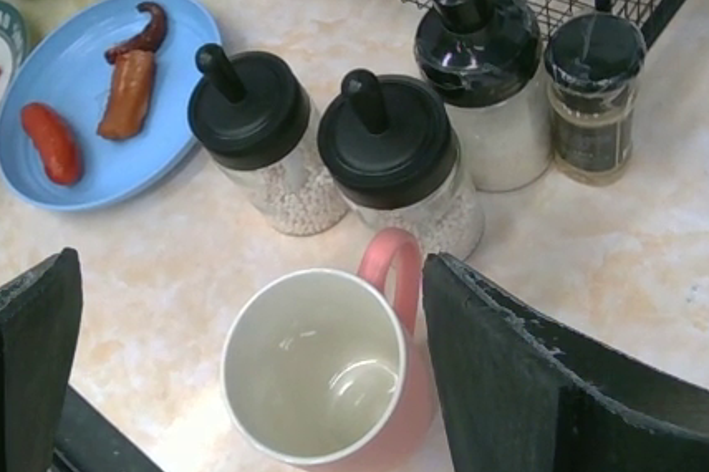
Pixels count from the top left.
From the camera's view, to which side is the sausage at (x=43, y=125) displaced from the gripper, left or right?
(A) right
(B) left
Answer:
(B) left
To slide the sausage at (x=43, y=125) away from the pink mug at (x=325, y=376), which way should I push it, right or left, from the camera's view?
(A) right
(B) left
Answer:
(B) left
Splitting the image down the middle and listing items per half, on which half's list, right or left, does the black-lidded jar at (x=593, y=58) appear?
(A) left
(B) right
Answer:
(B) right
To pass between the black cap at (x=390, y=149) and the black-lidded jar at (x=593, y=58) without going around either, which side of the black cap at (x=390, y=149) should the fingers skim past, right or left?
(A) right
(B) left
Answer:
(A) right
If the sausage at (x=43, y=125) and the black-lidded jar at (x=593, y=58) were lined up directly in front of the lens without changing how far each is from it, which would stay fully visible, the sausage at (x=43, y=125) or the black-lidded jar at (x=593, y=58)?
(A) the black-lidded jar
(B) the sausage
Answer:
(A) the black-lidded jar
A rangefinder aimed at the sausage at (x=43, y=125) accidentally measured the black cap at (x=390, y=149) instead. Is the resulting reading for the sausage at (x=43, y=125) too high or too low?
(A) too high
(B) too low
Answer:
(B) too low
